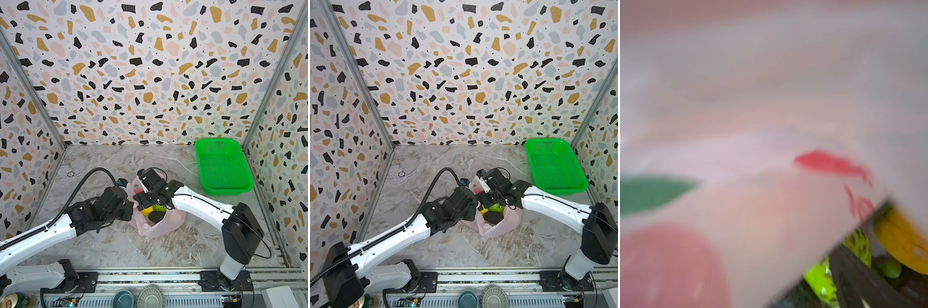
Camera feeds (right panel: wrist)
From the fingertips, the distance to the orange fruit at (906,245) comes to 19.6 centimetres.
